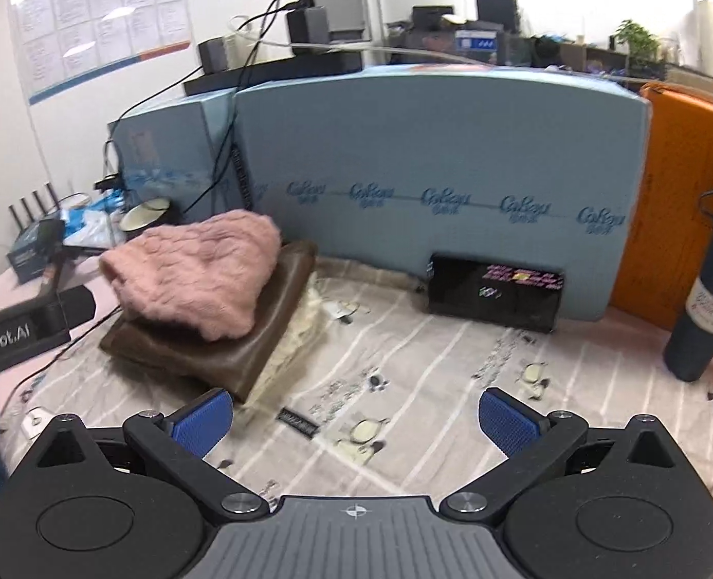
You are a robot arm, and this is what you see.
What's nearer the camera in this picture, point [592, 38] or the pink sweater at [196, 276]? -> the pink sweater at [196, 276]
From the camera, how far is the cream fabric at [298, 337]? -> around 15.7 in
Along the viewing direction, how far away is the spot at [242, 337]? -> around 14.2 in
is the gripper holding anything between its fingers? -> no, it's empty
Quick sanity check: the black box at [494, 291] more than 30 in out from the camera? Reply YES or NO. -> NO
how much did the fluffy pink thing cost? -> there's no way to tell its price from the photo.
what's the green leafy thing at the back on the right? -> a small plant
